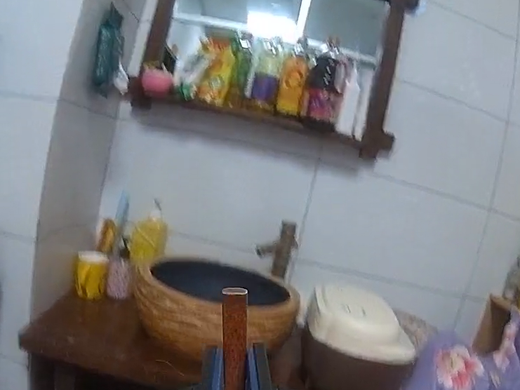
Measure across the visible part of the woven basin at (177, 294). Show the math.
Real span ≈ 34.7 cm
Edges: (134, 296), (292, 326)
Span in the image = √((292 − 134)² + (326 − 296)²) = 161 px
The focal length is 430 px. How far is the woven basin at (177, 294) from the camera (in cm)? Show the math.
Depth = focal length × real span / span in the image = 430 × 34.7 / 161 = 92.7 cm
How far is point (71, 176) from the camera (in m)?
0.953
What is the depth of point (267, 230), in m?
1.237
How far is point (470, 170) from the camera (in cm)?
118.6
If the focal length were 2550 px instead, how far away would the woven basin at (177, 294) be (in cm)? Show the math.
Depth = focal length × real span / span in the image = 2550 × 34.7 / 161 = 549.6 cm
